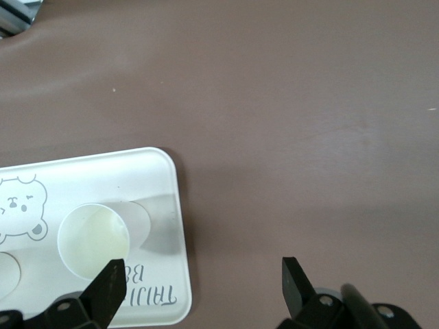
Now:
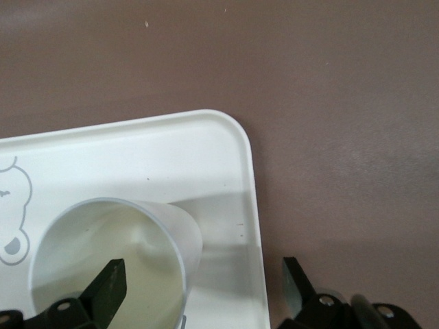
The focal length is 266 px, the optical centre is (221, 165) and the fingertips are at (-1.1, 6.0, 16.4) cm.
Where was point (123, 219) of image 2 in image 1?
[104, 211]
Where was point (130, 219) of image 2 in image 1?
[108, 211]
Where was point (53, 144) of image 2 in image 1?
[59, 166]
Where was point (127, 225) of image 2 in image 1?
[107, 214]
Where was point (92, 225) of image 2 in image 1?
[86, 215]
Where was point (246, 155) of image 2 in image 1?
[173, 173]
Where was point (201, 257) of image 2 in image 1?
[150, 231]
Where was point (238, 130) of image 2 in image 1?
[168, 160]
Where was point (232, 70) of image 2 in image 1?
[166, 121]
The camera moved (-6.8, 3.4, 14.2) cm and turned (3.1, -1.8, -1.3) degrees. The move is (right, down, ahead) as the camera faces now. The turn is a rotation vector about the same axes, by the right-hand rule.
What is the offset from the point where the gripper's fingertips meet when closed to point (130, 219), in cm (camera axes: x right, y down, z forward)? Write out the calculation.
Match in image 1: (108, 211)
Lens distortion: small
With the camera's turn undone = (108, 211) rotated by (-3.1, 1.8, 1.3) degrees = (115, 223)
Shift in x = 115 - 130 = -15 px
Pixels from centre = 115 - 221 = -106 px
Depth = (focal length × move right - pixels from centre × move ahead) / shift = (266 × (-6.8) - (-106) × 14.2) / (-15) = (-1808.8 - (-1505.2)) / (-15) = -303.6 / (-15) = 20.2 cm
Right of the camera = (x - centre x) × depth / focal length = (130 - 221) × 20.2 / 266 = -6.9 cm
Down from the camera = (y - centre y) × depth / focal length = (219 - 165) × 20.2 / 266 = 4.1 cm
Offset = (right, down, depth) - fingertips = (-6.9, 4.1, 20.2) - (-1.1, 6.0, 16.4) = (-5.8, -1.9, 3.8) cm
Between the fingers? no
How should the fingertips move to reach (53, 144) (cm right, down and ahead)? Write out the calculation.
Match in image 1: (59, 166)
Lens distortion: small
With the camera's turn undone = (59, 166) rotated by (-3.1, 1.8, 1.3) degrees = (70, 177)
Shift in y = 177 - 144 = 33 px
Pixels from centre = 177 - 165 = 12 px
Depth = (focal length × move down - pixels from centre × move ahead) / shift = (266 × 3.4 - 12 × 14.2) / 33 = (904.4 - 170.4) / 33 = 734 / 33 = 22.2 cm
Right of the camera = (x - centre x) × depth / focal length = (53 - 221) × 22.2 / 266 = -14.0 cm
Down from the camera = (y - centre y) × depth / focal length = (144 - 165) × 22.2 / 266 = -1.8 cm
Offset = (right, down, depth) - fingertips = (-14.0, -1.8, 22.2) - (-1.1, 6.0, 16.4) = (-12.9, -7.8, 5.8) cm
Between the fingers? no
